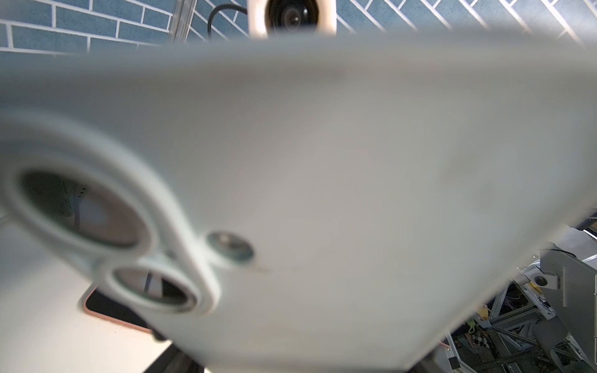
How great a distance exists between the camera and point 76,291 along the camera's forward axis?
0.275m

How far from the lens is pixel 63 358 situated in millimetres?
235

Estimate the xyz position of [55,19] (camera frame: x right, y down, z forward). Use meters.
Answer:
(-0.421, -0.305, 0.375)

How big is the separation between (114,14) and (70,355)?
0.592m

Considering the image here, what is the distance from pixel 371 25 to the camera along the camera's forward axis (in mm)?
509

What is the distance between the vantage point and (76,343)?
24.7cm

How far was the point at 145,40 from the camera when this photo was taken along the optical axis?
54.3cm

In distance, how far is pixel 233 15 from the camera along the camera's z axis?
0.559 metres

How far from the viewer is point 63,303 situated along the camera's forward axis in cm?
26.2

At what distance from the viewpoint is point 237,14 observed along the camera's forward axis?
0.557 metres

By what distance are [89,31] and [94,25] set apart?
14mm

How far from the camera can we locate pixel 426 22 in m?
0.486

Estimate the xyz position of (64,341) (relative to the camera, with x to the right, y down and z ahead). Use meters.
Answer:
(-0.267, 0.155, 0.243)

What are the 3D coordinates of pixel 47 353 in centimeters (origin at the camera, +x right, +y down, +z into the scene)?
(-27.2, 15.9, 23.1)
